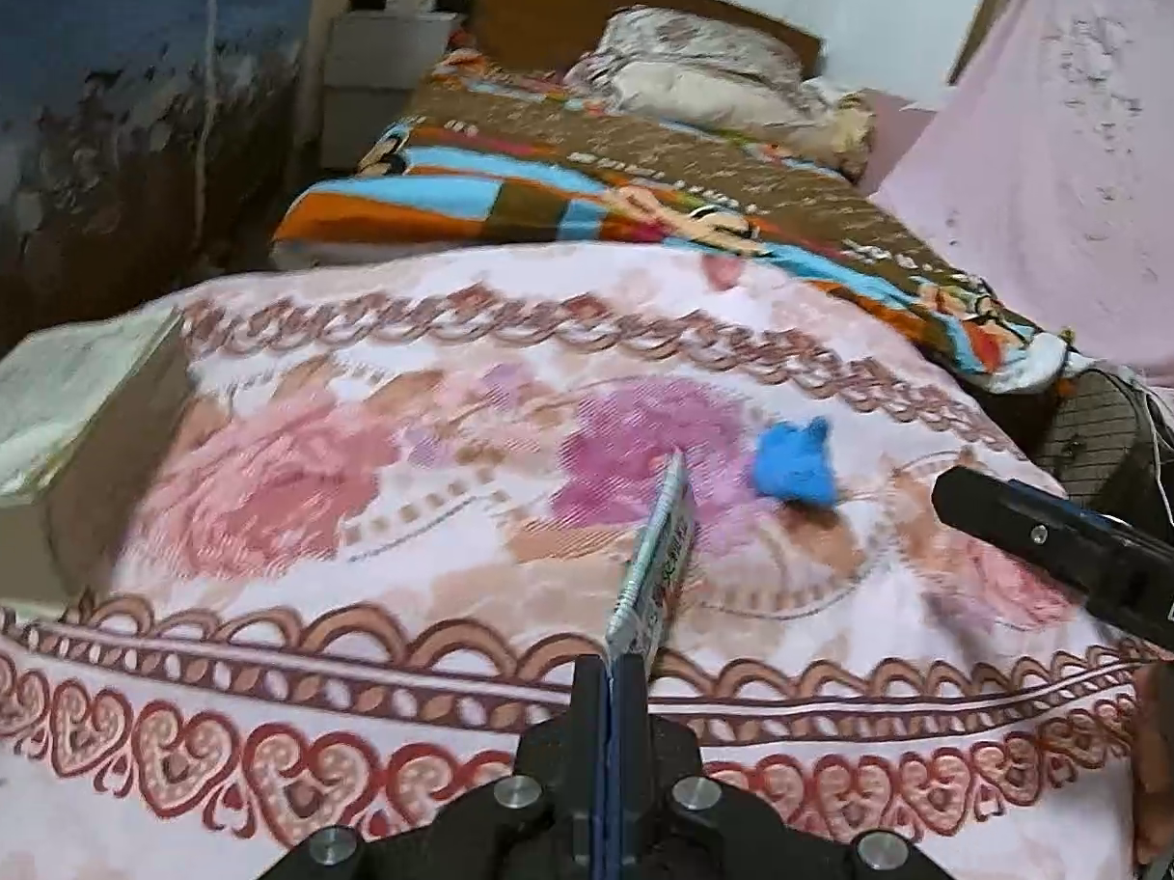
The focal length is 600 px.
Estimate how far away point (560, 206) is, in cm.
53.7
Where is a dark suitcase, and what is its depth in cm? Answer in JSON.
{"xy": [1090, 434], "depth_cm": 72.0}
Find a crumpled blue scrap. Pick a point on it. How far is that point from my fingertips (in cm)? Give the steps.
Where the fingertips would meet: at (606, 683), depth ≈ 13.1 cm
Crumpled blue scrap: at (797, 468), depth ≈ 19.0 cm
Ahead = object depth - fingertip depth = 19.0 - 13.1 = 5.9 cm
Right of the fingertips ≈ 6.3 cm
Down from the fingertips ≈ -5.5 cm
Total distance = √(ahead² + right² + down²) = √(5.9² + 6.3² + (-5.5)²) = 10.2 cm
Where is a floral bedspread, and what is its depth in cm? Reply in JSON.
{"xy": [387, 531], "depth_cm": 15.2}
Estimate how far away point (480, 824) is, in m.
0.07
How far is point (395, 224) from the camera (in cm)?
45.8
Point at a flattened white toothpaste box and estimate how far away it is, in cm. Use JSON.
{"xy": [656, 560], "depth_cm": 14.6}
